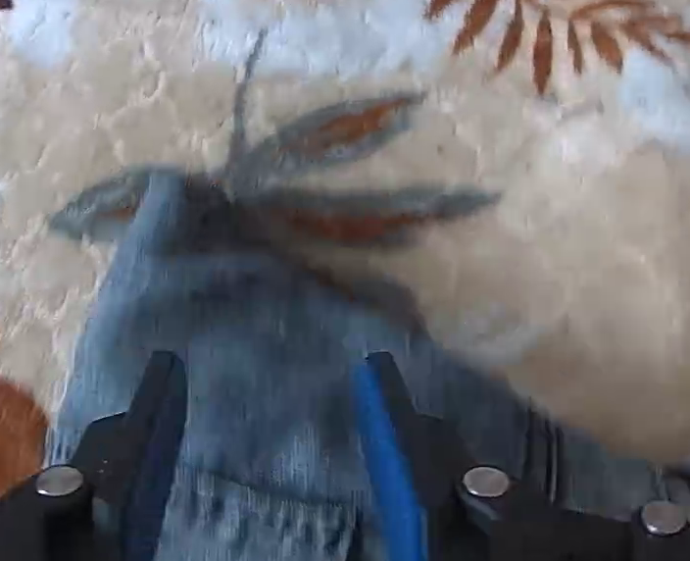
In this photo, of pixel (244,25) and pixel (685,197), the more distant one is pixel (244,25).
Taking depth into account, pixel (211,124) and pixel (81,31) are 8.5 cm apart.
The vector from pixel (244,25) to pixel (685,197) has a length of 18.9 cm.
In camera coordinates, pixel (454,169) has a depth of 21.9 cm.
